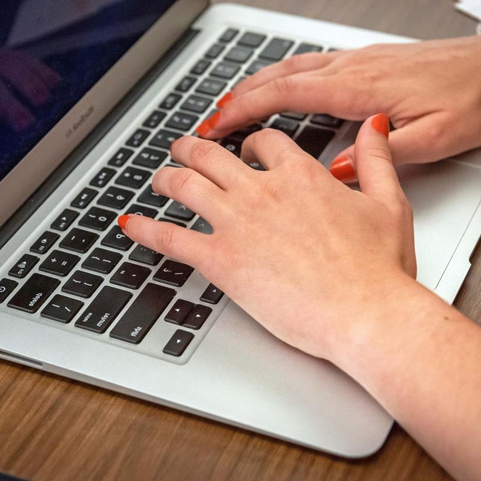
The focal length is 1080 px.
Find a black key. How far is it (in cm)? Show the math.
Position in the image: (142, 313)
Endpoints: (119, 338), (166, 287)
Size in the image = sqrt((166 - 119)^2 + (338 - 287)^2) = 69 px
Actual size: about 3.5 cm
Distance from the camera = focal length * actual size / size in the image = 1080 * 3.5 / 69 = 54.8 cm
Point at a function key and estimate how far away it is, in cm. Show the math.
Position in the image: (23, 266)
Endpoints: (11, 275), (35, 256)
Size in the image = sqrt((35 - 11)^2 + (275 - 256)^2) = 31 px
Actual size: about 1.6 cm
Distance from the camera = focal length * actual size / size in the image = 1080 * 1.6 / 31 = 55.7 cm
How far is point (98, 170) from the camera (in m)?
0.65
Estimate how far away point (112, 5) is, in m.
0.67
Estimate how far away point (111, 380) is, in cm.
52.2
